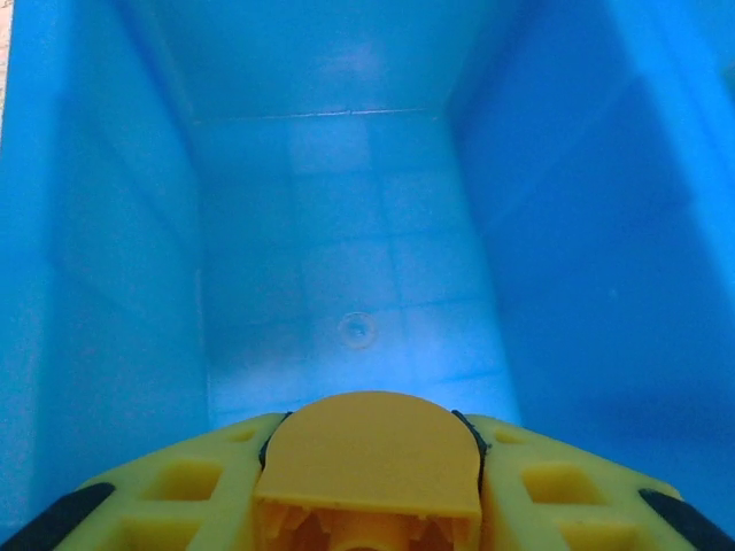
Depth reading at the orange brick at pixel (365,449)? 3 in
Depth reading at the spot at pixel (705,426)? 4 in
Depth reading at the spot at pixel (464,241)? 8 in
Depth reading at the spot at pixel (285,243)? 8 in
